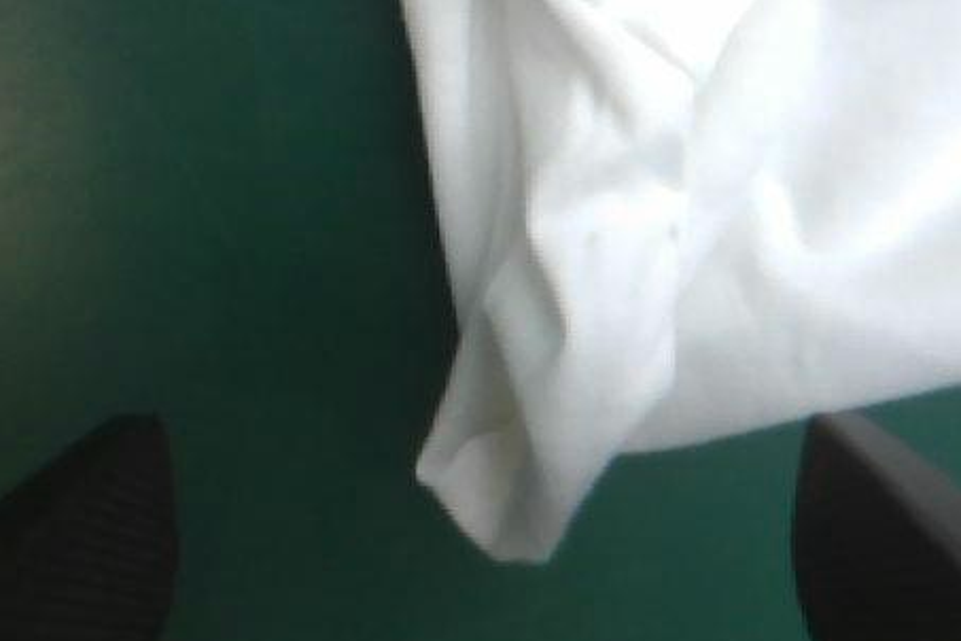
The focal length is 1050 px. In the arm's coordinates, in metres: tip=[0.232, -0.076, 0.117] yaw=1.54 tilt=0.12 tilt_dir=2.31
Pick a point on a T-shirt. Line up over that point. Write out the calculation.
T-shirt: pixel (514, 489)
Where the gripper would land: (479, 399)
Gap right in the image ≈ 0.004 m
Gap up in the image ≈ -0.010 m
Image right, in the arm's axes = (cos(yaw), sin(yaw)) = (cos(1.54), sin(1.54)) = (0.031, 1.000)
Image up, in the arm's axes = (-sin(yaw), cos(yaw)) = (-1.000, 0.031)
Move = gap right × image right + gap up × image up = 0.004 × (0.031, 1.000) + (-0.010) × (-1.000, 0.031) = (0.010, 0.004) m
Target = tip + move = (0.232, -0.076) + (0.010, 0.004) = (0.242, -0.072) m
Distance to move = √(0.010² + 0.004²) = 0.011 m
Lined up to begin with (within 0.02 m)? 0.011 < 0.02, so yes
